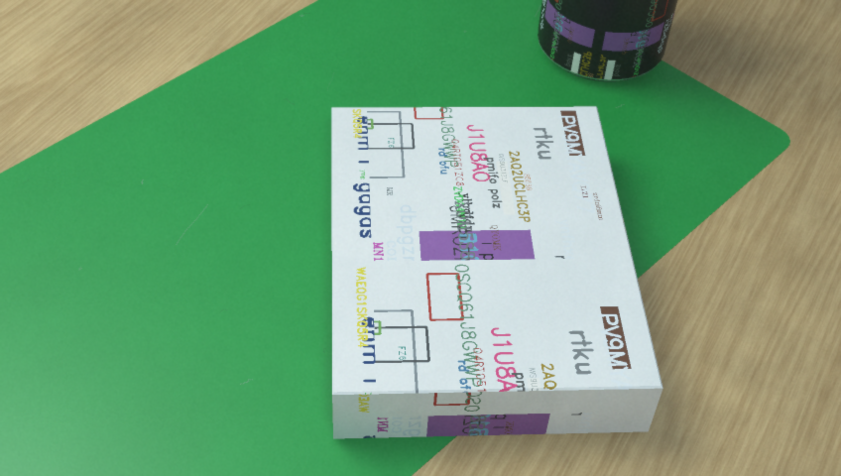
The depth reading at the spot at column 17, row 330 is 51.6 centimetres.
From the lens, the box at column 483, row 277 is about 50.5 centimetres away.
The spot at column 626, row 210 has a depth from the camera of 58.3 centimetres.
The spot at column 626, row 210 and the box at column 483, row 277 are 11.4 centimetres apart.
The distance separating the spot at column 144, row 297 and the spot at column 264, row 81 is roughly 16.1 centimetres.
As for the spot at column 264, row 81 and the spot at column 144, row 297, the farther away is the spot at column 264, row 81.
